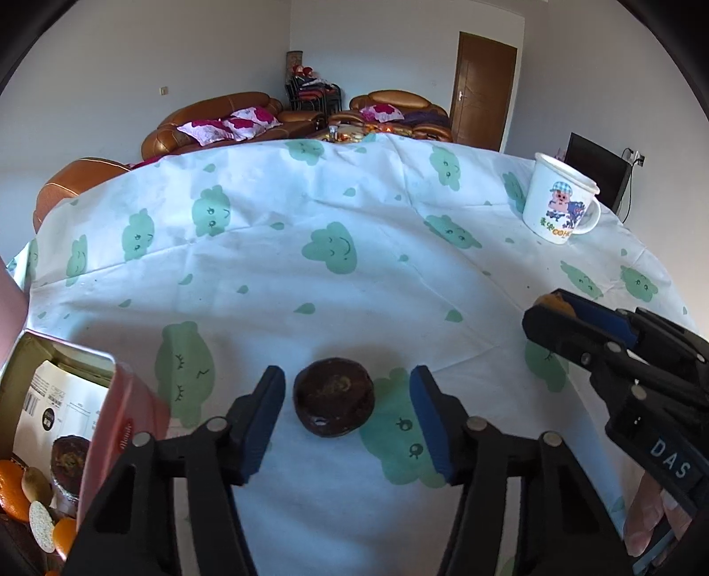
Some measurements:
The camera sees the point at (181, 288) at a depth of 18cm.
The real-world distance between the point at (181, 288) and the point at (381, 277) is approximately 16cm.
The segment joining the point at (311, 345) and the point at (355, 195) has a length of 19cm.
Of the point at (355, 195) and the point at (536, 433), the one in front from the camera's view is the point at (536, 433).
